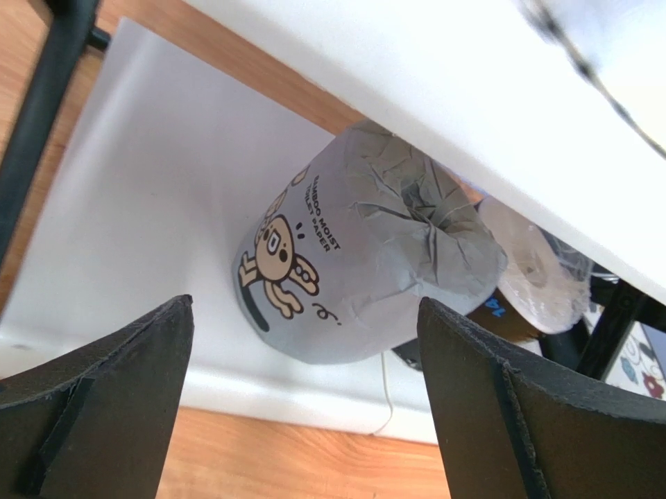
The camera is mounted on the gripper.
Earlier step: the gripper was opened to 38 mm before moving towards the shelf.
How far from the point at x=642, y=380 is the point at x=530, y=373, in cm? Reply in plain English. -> 70.8 cm or so.
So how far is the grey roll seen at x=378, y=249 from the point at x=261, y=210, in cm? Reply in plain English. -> Estimated: 13.9 cm.
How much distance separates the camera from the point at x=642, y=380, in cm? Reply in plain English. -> 65.3 cm or so.
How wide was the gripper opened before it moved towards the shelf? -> 38 mm
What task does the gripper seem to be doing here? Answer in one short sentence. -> It seems to be picking up a wrapped roll of toilet paper from a shelf, or placing it there.
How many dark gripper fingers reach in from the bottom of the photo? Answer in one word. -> Two
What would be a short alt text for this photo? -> Gripper near a wrapped toilet paper roll on a white shelf
